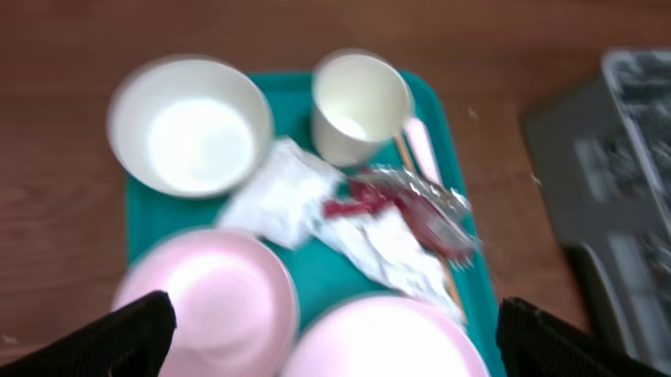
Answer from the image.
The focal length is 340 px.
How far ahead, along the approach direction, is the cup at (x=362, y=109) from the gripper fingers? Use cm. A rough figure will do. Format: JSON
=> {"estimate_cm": 25}
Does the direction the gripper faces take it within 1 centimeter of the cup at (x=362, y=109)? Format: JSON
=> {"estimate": false}
